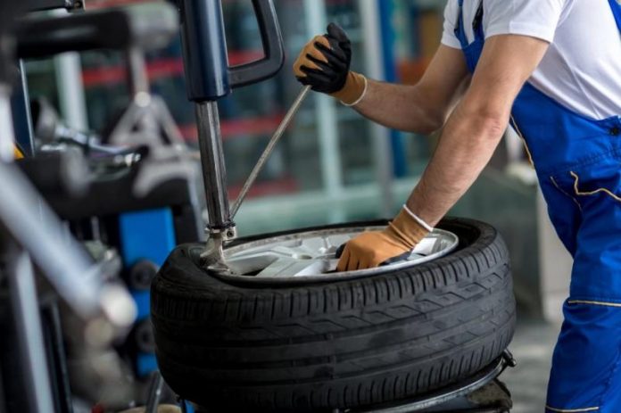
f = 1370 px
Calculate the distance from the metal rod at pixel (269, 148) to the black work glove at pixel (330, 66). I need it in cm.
31.0 cm
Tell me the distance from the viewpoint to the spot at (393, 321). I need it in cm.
199.4 cm
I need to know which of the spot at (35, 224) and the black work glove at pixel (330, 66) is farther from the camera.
the black work glove at pixel (330, 66)
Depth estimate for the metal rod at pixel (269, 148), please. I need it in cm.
229.8 cm
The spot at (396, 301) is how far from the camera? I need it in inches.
78.6 in
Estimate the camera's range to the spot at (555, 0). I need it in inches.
87.7 in
